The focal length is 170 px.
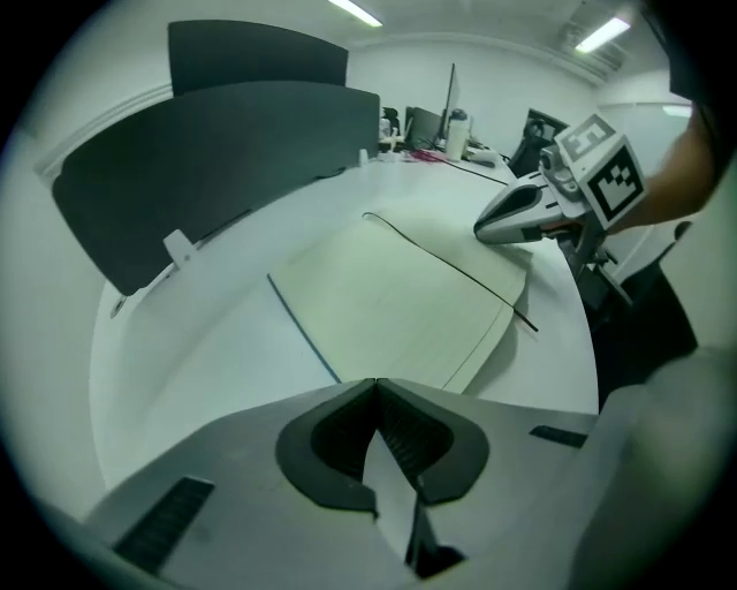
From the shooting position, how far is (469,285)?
16.2 centimetres

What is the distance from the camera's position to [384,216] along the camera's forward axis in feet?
0.881

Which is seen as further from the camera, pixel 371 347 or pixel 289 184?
pixel 289 184

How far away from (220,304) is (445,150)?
996 mm

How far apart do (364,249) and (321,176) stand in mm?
385

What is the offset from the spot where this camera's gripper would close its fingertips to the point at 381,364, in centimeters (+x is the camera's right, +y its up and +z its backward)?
(-0.2, 0.4, -0.8)

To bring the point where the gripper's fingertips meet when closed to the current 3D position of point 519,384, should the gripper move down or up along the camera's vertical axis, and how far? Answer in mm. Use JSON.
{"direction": "down", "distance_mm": 19}

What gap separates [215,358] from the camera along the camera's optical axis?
0.124 metres

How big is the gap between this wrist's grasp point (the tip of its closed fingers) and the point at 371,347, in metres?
0.023

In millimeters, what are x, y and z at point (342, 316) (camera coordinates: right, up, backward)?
(-25, -18, -144)

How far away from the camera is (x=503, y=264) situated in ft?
0.620

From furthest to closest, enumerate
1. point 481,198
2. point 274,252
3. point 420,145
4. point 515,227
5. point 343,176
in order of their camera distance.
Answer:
point 420,145
point 343,176
point 481,198
point 274,252
point 515,227

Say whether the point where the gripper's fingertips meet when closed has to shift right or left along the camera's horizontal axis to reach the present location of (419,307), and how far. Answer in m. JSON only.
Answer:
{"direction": "right", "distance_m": 0.033}

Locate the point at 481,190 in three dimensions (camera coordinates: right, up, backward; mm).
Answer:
(301, 287, -391)

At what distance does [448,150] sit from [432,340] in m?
0.921

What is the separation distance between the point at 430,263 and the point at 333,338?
125mm

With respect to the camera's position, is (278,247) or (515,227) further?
(278,247)

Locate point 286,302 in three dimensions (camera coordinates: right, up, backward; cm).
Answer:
(-8.4, -0.7, -15.8)

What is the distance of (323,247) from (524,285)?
0.252 metres

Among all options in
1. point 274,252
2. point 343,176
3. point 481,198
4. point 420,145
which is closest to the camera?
point 274,252

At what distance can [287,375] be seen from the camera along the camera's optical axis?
0.390 feet

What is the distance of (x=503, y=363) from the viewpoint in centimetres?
11.8

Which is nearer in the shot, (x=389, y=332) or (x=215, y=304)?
(x=389, y=332)

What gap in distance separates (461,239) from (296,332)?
236mm

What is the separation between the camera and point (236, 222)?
286 millimetres

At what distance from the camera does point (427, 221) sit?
256mm

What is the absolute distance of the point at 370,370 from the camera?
0.398ft
